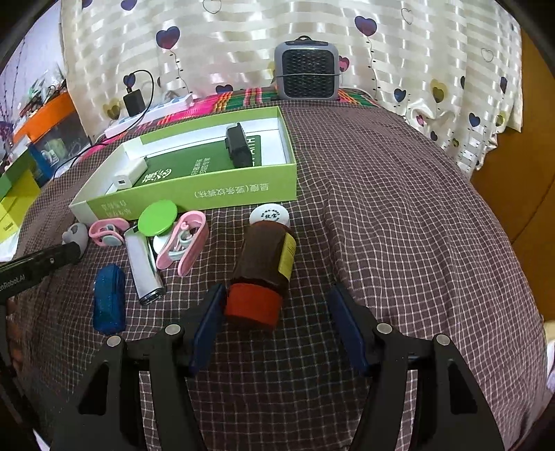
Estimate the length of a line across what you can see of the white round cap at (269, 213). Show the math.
Actual size ≈ 2.6 cm
Opposite edges: (251, 212), (289, 216)
Size in the image = √((289 - 251)² + (216 - 212)²) = 38 px
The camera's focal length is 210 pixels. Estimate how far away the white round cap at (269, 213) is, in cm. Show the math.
Depth = focal length × actual size / size in the image = 210 × 2.6 / 38 = 14.4 cm
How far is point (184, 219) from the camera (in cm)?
14.5
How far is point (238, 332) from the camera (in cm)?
10.8
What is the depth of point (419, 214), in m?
0.157
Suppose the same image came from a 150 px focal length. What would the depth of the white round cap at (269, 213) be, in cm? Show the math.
Depth = focal length × actual size / size in the image = 150 × 2.6 / 38 = 10.3 cm
